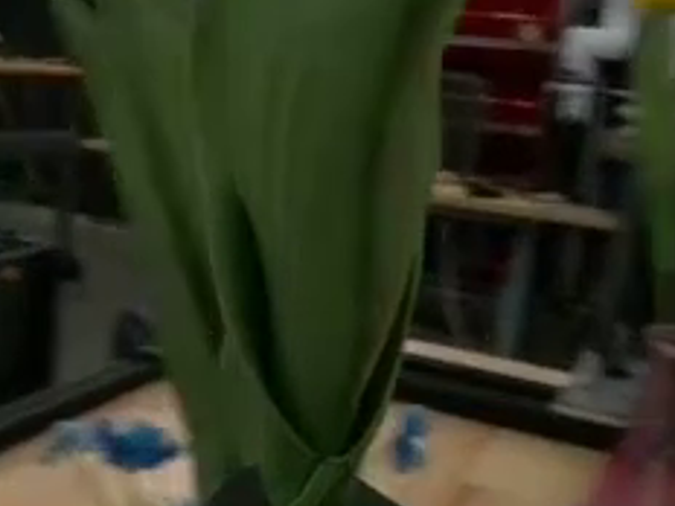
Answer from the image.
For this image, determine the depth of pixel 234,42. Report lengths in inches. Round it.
4 in

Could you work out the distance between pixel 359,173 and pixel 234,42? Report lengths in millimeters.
17 mm

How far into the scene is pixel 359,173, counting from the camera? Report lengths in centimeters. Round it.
9 cm

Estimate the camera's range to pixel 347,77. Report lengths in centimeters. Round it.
9 cm

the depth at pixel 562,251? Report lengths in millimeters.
3009 mm

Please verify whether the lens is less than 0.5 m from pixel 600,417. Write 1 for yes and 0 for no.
0

